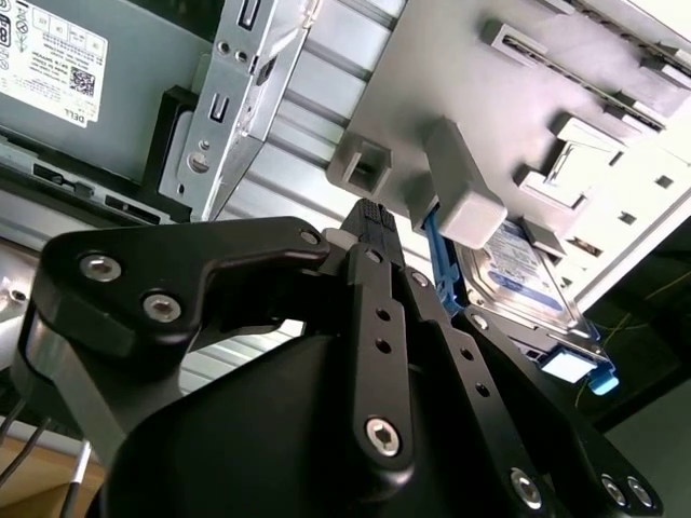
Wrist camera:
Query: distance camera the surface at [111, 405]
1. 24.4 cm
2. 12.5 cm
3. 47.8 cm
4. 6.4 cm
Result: 4
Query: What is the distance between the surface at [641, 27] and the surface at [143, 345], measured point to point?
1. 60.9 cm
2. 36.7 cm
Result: 2
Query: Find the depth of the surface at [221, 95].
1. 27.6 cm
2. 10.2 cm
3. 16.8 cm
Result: 3
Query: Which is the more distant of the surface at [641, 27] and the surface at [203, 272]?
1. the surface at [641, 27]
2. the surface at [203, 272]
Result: 1
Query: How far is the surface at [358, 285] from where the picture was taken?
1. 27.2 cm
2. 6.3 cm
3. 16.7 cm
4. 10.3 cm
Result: 4
